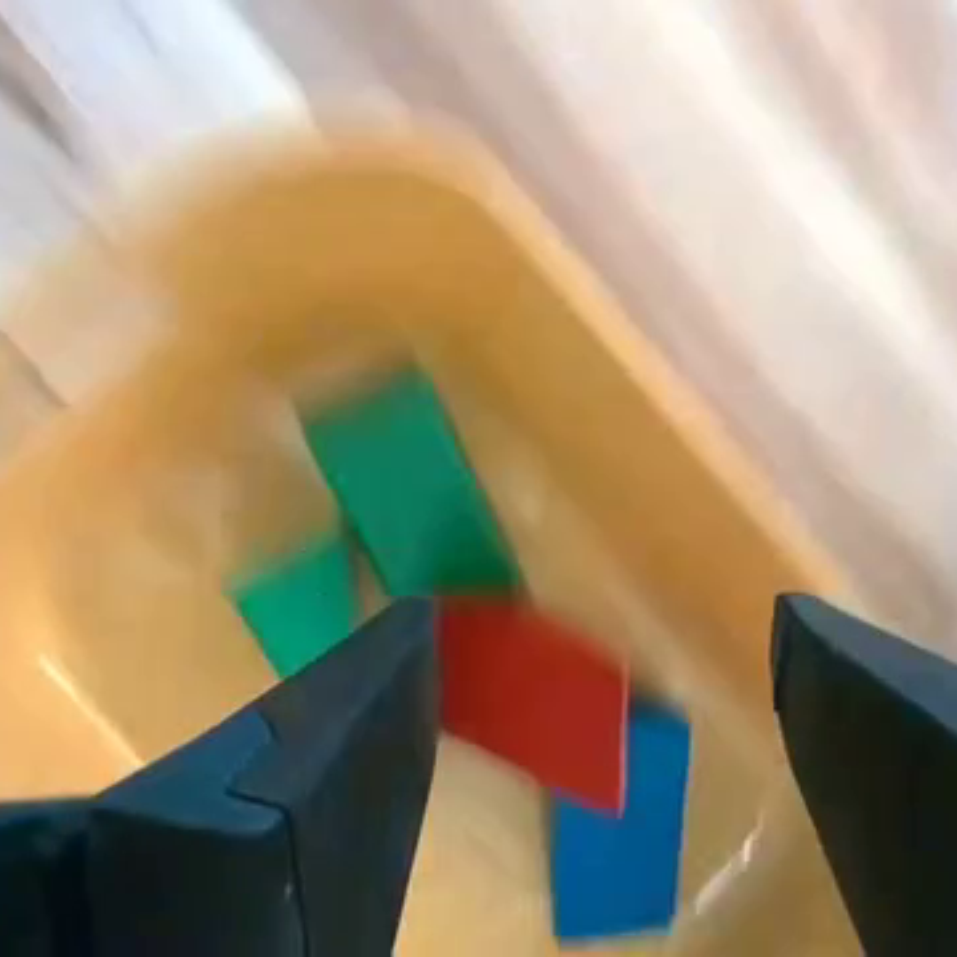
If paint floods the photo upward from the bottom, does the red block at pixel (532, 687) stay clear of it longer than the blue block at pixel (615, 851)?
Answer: yes
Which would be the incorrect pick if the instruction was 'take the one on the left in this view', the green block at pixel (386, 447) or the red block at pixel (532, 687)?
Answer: the red block
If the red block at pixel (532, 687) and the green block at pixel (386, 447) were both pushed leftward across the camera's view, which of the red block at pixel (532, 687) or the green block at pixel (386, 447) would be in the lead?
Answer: the green block
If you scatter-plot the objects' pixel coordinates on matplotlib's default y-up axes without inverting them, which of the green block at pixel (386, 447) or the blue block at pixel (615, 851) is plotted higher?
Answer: the blue block
